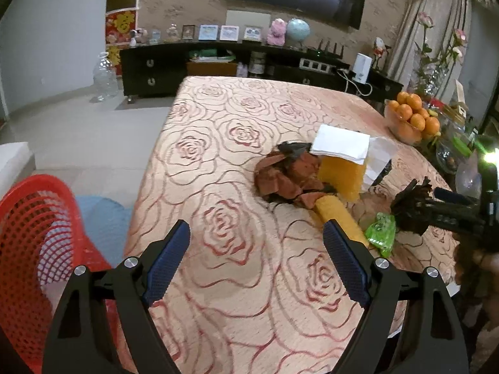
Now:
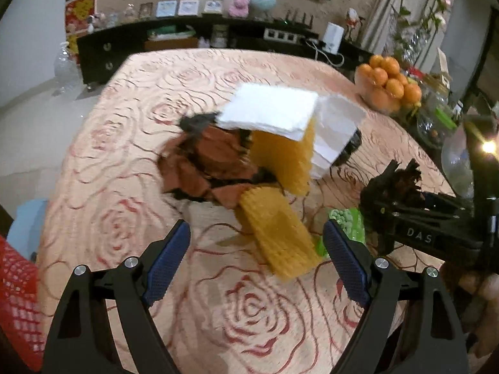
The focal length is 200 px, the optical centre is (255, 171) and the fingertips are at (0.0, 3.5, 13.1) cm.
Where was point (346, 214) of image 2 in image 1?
[386, 217]
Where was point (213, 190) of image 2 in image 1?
[301, 195]
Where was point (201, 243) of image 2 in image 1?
[288, 232]
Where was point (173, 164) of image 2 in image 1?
[274, 176]
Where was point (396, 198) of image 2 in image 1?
[416, 207]
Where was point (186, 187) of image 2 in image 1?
[282, 193]
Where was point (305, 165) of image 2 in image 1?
[360, 181]
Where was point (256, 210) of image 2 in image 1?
[327, 210]
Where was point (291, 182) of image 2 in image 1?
[347, 193]
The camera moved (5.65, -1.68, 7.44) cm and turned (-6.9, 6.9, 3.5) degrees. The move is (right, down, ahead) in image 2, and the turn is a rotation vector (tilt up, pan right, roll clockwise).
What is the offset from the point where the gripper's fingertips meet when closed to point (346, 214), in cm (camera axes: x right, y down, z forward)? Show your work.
Match in image 1: (386, 217)
Lens distortion: too large to triangulate
Depth by eye ≈ 15.9 cm
Right of the camera ≈ 7.9 cm
Down from the camera ≈ 3.7 cm
Offset = (right, down, depth) - fingertips = (7.9, 3.7, 15.9) - (0.0, 3.5, 13.1) = (7.9, 0.2, 2.8) cm
Is that point where the fingertips would close? no
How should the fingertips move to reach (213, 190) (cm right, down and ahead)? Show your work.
Match in image 1: (301, 195)
Lens distortion: small
Corrected for the turn = (301, 195) rotated by (6.9, -6.9, -3.5) degrees = (277, 169)
Parallax in x = 277 - 213 = 64 px
Pixels from centre = 277 - 255 = 22 px
Depth = (focal length × move right - pixels from centre × move ahead) / parallax = (200 × 5.65 - 22 × 7.44) / 64 = (1130 - 163.68) / 64 = 966.32 / 64 = 15.1 cm
Right of the camera = (x - centre x) × depth / focal length = (213 - 255) × 15.1 / 200 = -3.2 cm
Down from the camera = (y - centre y) × depth / focal length = (190 - 171) × 15.1 / 200 = 1.4 cm
Offset = (right, down, depth) - fingertips = (-3.2, 1.4, 15.1) - (0.0, 3.5, 13.1) = (-3.2, -2.1, 2.0) cm
Is that point where the fingertips would close? no
